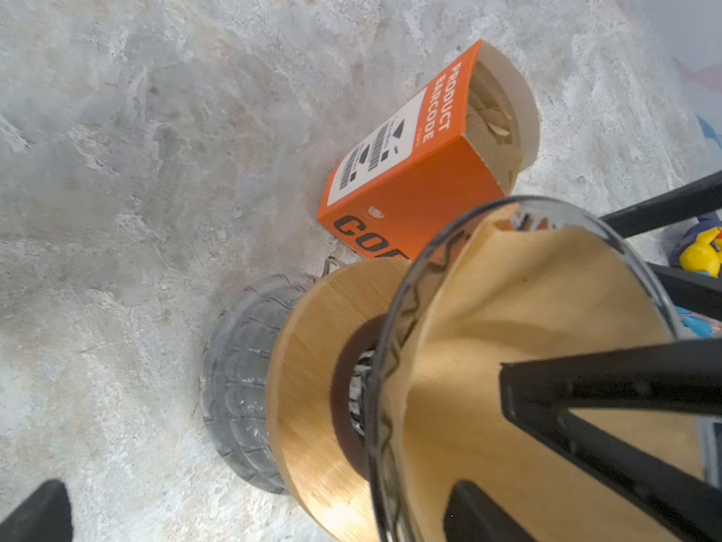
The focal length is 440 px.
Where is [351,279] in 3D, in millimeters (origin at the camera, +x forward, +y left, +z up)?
(171, 5, -3)

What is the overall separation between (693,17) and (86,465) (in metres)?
0.690

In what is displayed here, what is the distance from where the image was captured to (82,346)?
8.18 inches

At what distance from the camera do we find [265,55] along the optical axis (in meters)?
0.281

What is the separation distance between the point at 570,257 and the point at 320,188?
7.25 inches

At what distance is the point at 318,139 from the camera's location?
0.296 m

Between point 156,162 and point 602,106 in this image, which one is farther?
point 602,106

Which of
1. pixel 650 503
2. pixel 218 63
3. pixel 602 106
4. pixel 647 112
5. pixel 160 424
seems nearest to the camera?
pixel 650 503

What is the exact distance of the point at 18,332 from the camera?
0.631ft

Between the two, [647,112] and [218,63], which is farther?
[647,112]

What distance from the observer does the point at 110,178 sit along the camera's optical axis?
222mm

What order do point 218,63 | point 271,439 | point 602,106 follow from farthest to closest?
1. point 602,106
2. point 218,63
3. point 271,439

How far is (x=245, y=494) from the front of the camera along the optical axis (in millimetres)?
247

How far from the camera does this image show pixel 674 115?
512mm

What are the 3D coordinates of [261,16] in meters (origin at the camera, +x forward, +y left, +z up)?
(0.283, 0.067, 0.160)

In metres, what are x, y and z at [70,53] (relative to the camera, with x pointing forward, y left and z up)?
(0.216, 0.164, 0.115)

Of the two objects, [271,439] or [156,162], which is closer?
[271,439]

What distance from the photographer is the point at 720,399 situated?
103mm

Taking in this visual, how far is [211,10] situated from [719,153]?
1.907 feet

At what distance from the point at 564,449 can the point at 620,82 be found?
1.465ft

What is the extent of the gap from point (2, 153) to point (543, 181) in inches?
15.40

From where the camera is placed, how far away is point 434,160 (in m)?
0.208

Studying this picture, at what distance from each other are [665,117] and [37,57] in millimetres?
553
